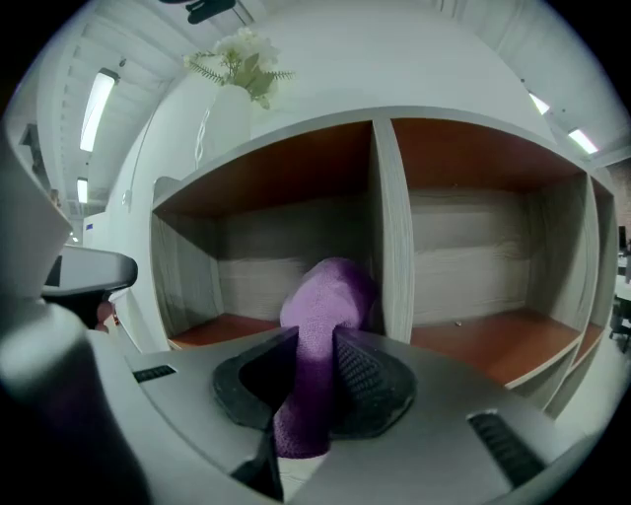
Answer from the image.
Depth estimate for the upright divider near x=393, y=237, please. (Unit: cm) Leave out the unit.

7.5

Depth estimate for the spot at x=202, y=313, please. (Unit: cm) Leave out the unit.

22.9

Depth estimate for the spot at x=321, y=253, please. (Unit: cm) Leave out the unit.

22.3

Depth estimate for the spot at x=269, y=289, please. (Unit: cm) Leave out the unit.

24.9

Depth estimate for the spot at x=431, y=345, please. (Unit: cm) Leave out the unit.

14.1

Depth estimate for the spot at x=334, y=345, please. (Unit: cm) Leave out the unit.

9.7

